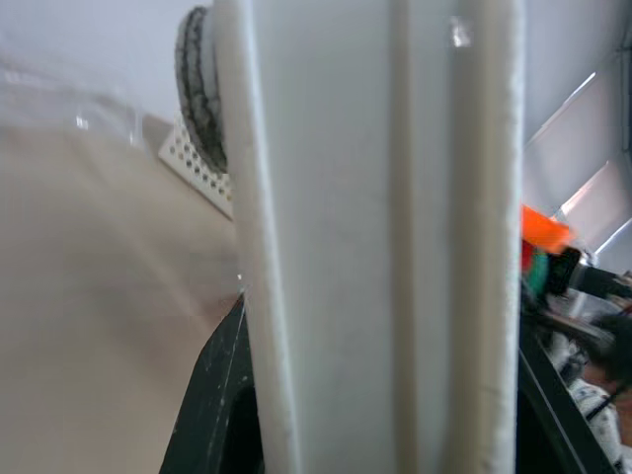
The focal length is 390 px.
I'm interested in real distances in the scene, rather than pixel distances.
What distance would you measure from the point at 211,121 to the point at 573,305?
29.1 centimetres

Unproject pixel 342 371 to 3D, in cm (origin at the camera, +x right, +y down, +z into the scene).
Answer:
(0.4, 2.0, 5.9)

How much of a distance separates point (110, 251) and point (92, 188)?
0.098 m

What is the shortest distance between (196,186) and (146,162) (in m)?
0.077

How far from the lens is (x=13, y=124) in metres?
0.369

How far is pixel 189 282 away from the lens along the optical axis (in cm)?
37.0

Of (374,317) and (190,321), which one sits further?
(190,321)

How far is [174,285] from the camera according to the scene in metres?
0.351

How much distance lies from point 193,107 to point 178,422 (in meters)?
0.049

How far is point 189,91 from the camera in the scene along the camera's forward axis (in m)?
0.061

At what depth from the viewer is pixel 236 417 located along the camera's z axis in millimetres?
61

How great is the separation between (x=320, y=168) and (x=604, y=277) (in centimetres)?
29.7

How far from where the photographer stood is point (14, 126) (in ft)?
1.206

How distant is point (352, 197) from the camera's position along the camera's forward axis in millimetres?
58

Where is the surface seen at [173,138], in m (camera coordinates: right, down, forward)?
(-0.211, -0.146, 0.572)

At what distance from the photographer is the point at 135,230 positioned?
378mm

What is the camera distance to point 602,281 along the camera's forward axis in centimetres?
26.8

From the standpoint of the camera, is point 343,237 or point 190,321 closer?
point 343,237

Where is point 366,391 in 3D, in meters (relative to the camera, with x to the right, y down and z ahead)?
(0.008, 0.024, 0.060)

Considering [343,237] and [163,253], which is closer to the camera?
[343,237]

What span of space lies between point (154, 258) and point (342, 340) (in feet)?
1.123
